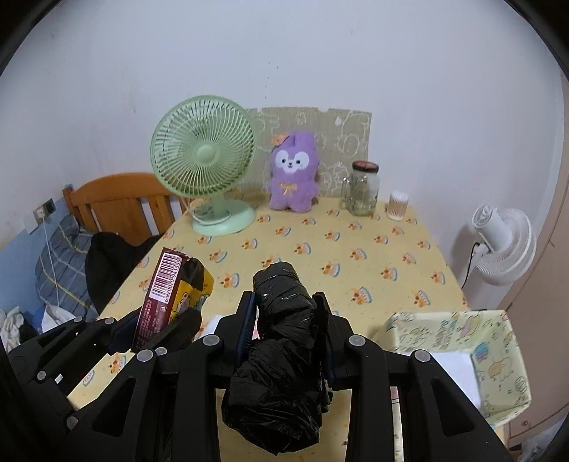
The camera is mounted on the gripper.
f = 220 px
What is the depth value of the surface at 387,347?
18.2 cm
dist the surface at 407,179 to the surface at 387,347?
58.6 cm
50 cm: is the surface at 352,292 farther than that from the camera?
no
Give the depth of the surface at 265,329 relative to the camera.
9.9 cm
